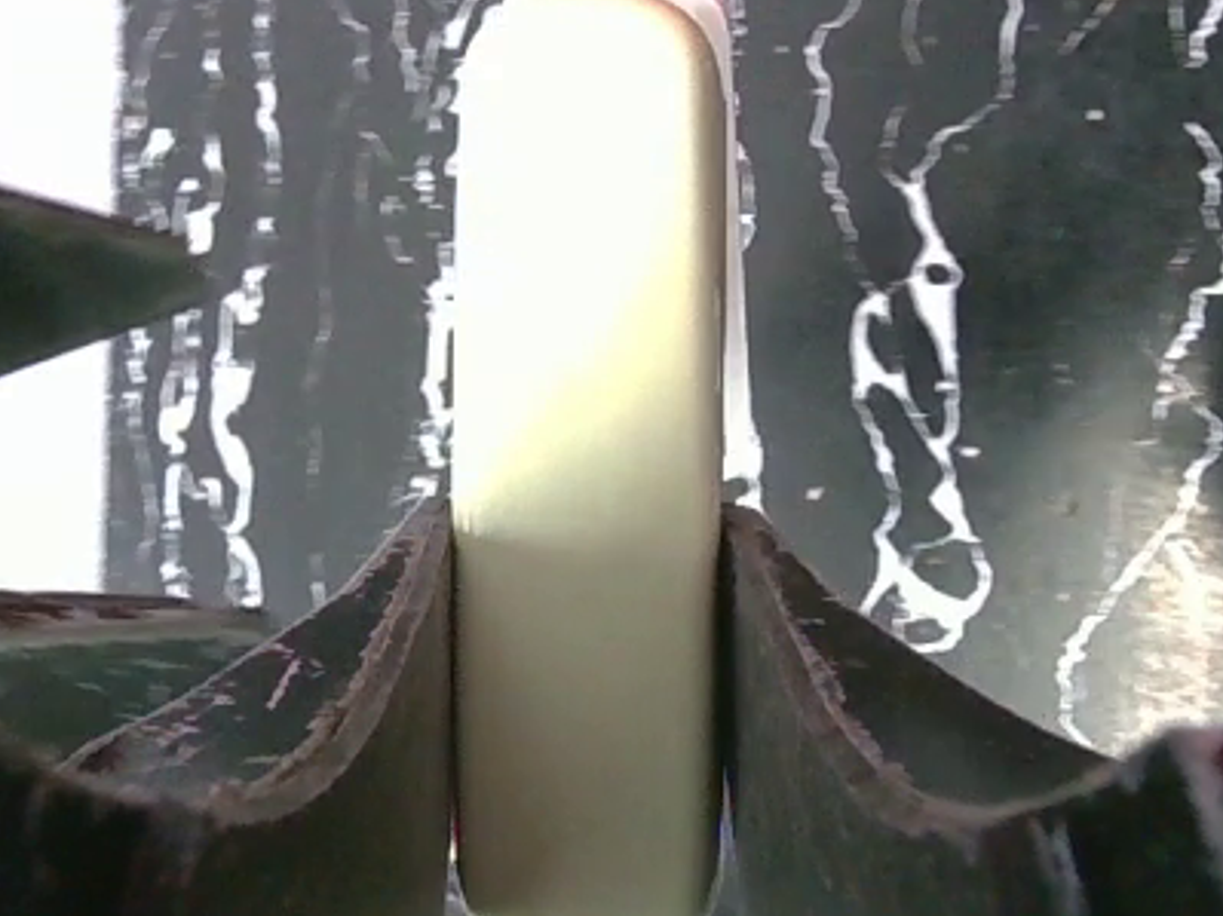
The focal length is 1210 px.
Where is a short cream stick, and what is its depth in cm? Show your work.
Location: (586, 344)
Edge pixels: (452, 451), (724, 451)
Apparent size = 724 − 452 = 272 px
Actual size ≈ 2.8 cm
Depth = focal length × actual size / apparent size = 1210 × 2.8 / 272 = 12.5 cm
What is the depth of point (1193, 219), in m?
0.218
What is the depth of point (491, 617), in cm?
12.2
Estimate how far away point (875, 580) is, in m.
0.264
